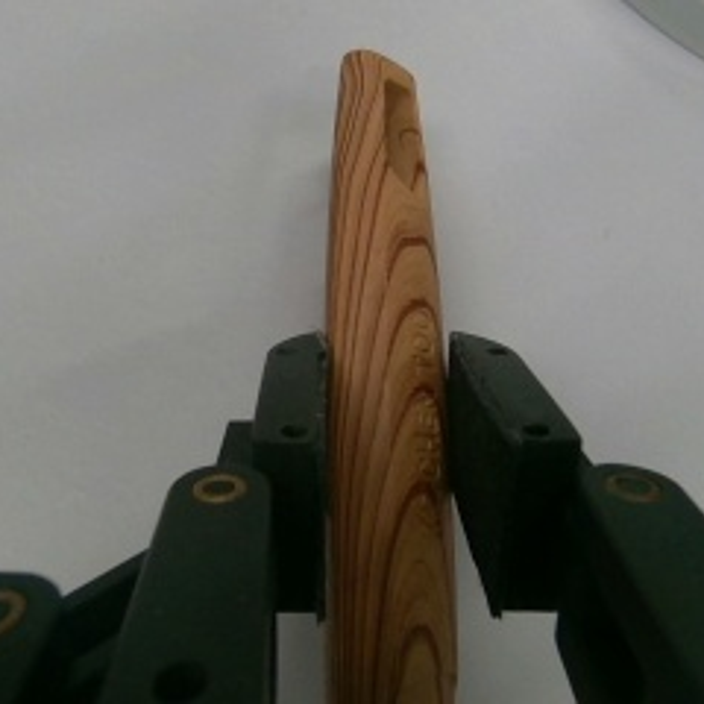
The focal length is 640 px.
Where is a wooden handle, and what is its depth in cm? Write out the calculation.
Pixel: (388, 294)
Edges: (330, 376), (441, 376)
Apparent span = 441 - 330 = 111 px
Real span ≈ 1.6 cm
Depth = focal length · real span / apparent span = 640 · 1.6 / 111 = 9.2 cm
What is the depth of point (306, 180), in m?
0.137
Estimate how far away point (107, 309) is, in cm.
12.9
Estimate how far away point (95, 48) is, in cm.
14.4
